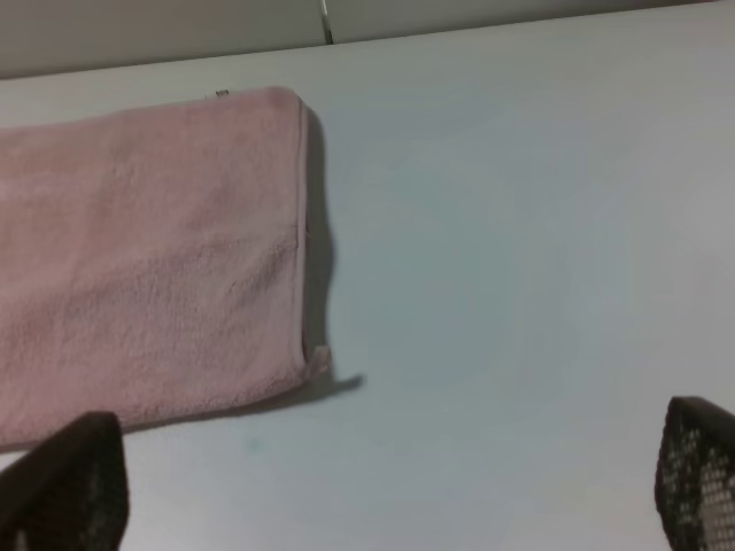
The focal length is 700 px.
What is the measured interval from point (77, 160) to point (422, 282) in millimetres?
295

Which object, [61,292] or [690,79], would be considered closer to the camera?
[61,292]

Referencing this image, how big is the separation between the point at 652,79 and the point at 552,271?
0.717 ft

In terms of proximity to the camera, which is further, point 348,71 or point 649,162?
point 348,71

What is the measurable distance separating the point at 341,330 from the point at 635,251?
0.201 m

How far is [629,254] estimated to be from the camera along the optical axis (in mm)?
464

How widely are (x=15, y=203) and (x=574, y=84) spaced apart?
44.8cm

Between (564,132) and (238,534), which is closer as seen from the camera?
(238,534)

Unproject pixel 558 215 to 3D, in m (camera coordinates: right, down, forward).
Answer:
(0.132, -0.043, 0.492)

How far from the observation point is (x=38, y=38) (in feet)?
2.078

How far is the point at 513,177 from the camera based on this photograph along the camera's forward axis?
519 millimetres

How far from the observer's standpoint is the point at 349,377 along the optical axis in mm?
428

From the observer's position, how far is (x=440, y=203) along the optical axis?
51.1 cm

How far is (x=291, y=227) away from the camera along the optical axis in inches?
18.69

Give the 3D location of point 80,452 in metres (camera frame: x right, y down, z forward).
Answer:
(-0.039, 0.024, 0.096)

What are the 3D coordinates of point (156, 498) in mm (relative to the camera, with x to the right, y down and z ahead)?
(-119, 124, 393)

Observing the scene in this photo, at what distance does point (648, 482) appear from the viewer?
14.56 inches

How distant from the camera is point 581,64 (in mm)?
593

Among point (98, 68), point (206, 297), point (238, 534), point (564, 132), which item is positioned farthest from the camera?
point (98, 68)

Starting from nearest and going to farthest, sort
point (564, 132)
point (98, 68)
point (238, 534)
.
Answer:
1. point (238, 534)
2. point (564, 132)
3. point (98, 68)

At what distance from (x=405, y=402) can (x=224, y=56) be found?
1.311 ft

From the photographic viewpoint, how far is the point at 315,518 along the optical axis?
1.236 feet

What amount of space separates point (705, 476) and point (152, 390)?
0.367 metres
